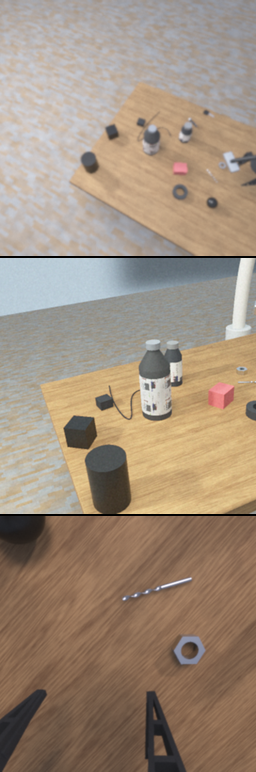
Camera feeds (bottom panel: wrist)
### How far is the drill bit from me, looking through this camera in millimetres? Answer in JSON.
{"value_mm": 168}

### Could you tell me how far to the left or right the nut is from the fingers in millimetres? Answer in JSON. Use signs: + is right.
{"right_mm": 75}

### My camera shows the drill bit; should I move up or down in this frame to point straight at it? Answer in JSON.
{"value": "up"}

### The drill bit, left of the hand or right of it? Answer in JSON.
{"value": "right"}

